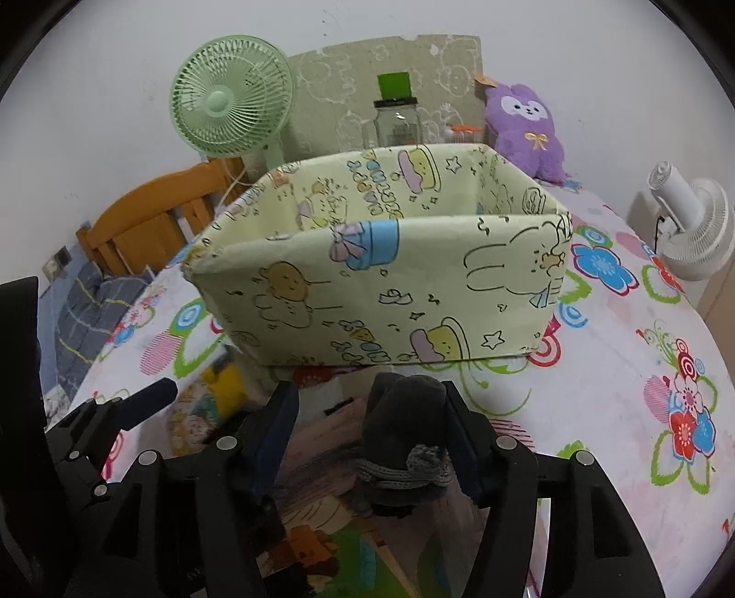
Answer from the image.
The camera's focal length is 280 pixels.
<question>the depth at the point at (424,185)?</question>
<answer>approximately 8.8 in</answer>
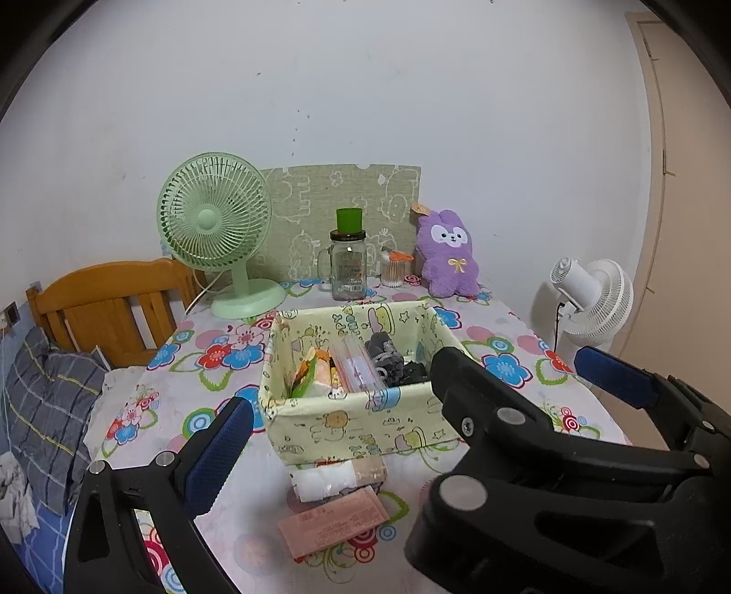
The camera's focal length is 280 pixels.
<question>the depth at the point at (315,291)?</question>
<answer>approximately 24.7 in</answer>
